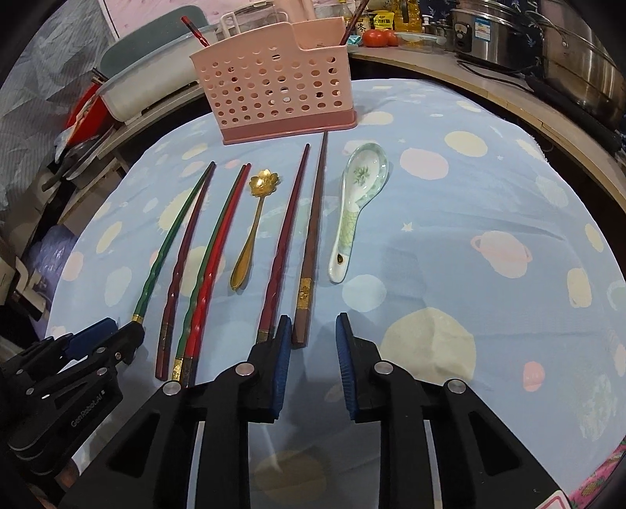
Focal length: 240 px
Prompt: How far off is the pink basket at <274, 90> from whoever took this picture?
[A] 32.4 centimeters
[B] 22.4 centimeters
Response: B

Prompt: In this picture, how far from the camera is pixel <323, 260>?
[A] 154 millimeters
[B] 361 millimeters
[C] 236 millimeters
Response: A

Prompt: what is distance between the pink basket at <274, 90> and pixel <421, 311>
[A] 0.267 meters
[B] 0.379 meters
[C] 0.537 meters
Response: A

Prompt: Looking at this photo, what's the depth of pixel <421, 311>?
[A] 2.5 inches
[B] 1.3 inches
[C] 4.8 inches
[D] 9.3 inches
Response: C

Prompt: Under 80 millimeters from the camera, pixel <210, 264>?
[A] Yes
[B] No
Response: B

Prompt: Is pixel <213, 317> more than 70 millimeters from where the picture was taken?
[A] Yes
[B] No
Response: A

